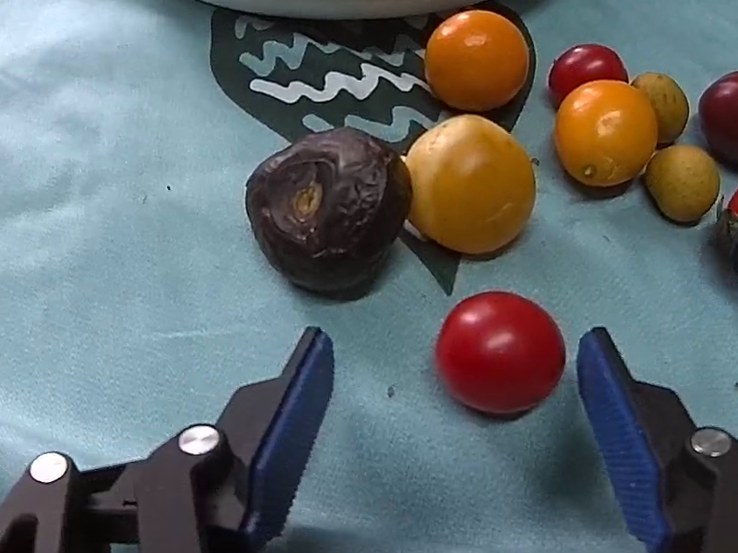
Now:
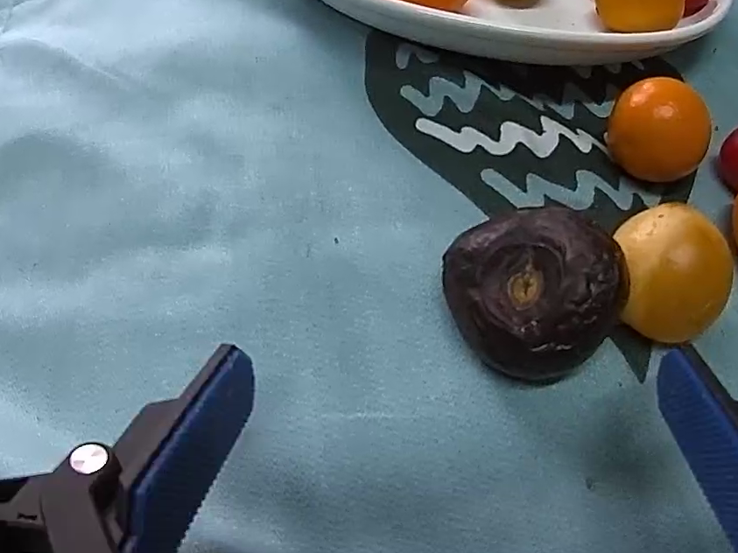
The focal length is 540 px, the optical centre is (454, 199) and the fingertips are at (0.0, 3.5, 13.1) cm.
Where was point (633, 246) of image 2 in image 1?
[417, 157]
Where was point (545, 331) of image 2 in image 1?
[322, 236]
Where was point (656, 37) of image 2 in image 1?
out of view
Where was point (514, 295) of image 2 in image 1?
[299, 208]
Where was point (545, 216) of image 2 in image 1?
[330, 136]
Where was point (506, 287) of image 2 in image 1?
[292, 202]
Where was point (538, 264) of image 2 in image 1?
[319, 178]
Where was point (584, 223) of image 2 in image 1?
[368, 140]
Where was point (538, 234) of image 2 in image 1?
[320, 152]
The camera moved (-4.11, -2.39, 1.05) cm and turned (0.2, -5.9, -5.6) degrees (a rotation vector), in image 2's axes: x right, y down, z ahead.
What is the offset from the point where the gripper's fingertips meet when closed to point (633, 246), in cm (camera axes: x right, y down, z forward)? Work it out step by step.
In image 1: (417, 157)
Lens distortion: small
Corrected for the turn = (417, 157) rotated by (-0.2, 5.9, 5.6) degrees = (477, 158)
Parallax in x = 477 - 633 = -156 px
Pixels from centre = 477 - 454 = 23 px
Depth = (focal length * move right - pixels from centre * move ahead) / parallax = (540 * (-4.11) - 23 * 1.05) / (-156) = (-2219.4 - 24.15) / (-156) = -2243.55 / (-156) = 14.4 cm
Right of the camera: about 5.0 cm
Down from the camera: about 1.3 cm
Offset = (right, down, depth) - fingertips = (5.0, 1.3, 14.4) - (0.0, 3.5, 13.1) = (5.0, -2.2, 1.3) cm
Between the fingers? no
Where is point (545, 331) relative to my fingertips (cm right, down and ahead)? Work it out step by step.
In image 1: (322, 236)
Lens distortion: small
Corrected for the turn = (322, 236) rotated by (-0.2, 5.9, 5.6) degrees = (377, 227)
Parallax in x = 377 - 545 = -168 px
Pixels from centre = 377 - 454 = -77 px
Depth = (focal length * move right - pixels from centre * move ahead) / parallax = (540 * (-4.11) - (-77) * 1.05) / (-168) = (-2219.4 - (-80.85)) / (-168) = -2138.55 / (-168) = 12.7 cm
Right of the camera = (x - centre x) * depth / focal length = (545 - 454) * 12.7 / 540 = 2.1 cm
Down from the camera = (y - centre y) * depth / focal length = (331 - 199) * 12.7 / 540 = 3.1 cm
Offset = (right, down, depth) - fingertips = (2.1, 3.1, 12.7) - (0.0, 3.5, 13.1) = (2.1, -0.4, -0.4) cm
Between the fingers? maybe
